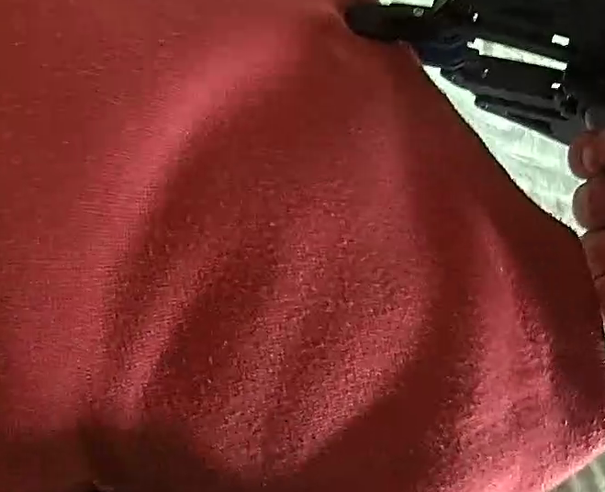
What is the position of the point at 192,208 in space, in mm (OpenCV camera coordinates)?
(-28, -10, 144)

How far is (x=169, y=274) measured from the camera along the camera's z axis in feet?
0.434

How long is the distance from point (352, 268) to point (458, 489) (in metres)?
0.069

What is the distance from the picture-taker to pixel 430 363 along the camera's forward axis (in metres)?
0.158

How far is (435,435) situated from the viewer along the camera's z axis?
14.8 cm

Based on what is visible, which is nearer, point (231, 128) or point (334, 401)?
point (334, 401)

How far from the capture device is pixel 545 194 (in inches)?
14.60

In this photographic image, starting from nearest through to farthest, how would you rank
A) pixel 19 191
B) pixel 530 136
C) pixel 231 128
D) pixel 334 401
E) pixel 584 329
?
pixel 19 191, pixel 334 401, pixel 231 128, pixel 584 329, pixel 530 136

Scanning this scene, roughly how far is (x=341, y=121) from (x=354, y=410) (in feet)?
0.317

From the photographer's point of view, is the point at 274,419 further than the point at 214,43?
No

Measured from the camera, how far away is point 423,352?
0.159 metres

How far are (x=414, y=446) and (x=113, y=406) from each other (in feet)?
0.262

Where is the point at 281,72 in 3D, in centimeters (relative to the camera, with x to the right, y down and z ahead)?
(-0.5, -5.9, 18.7)

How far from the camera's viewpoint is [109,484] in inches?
4.27

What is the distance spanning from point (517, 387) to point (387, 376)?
51 millimetres

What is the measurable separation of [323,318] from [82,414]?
0.067 metres

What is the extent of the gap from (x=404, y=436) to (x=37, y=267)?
3.99 inches

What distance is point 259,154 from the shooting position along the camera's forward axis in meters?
0.163

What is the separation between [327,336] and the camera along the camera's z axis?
14.6cm

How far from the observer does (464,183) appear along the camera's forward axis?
20.5cm

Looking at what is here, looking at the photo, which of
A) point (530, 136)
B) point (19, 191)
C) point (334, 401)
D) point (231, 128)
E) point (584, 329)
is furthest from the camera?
point (530, 136)

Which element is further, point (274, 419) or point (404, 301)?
point (404, 301)

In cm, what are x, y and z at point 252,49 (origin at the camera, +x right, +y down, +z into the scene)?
(-1.4, -6.6, 18.0)
